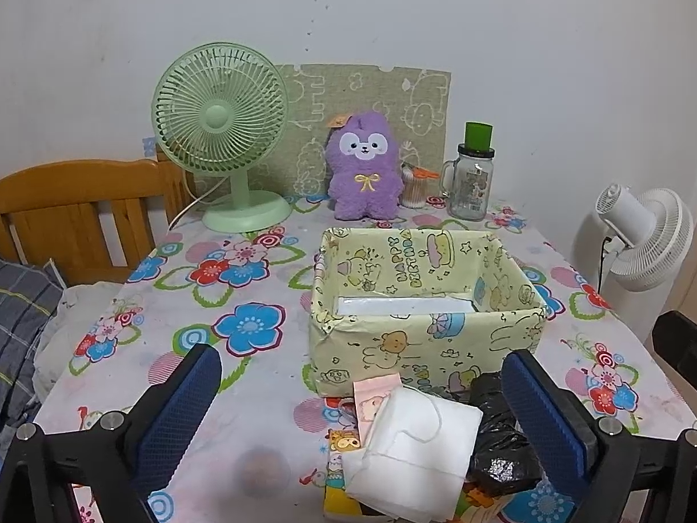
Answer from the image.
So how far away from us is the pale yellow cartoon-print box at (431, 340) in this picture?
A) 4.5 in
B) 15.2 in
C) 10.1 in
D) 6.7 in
C
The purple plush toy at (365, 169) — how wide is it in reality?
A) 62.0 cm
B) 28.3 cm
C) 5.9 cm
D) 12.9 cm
D
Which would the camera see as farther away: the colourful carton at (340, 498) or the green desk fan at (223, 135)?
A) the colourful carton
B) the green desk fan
B
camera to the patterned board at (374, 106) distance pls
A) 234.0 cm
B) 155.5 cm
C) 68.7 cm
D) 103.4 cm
C
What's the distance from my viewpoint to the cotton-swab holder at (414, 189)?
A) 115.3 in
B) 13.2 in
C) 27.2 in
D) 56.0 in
C
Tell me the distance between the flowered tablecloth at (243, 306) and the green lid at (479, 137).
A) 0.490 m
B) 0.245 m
A
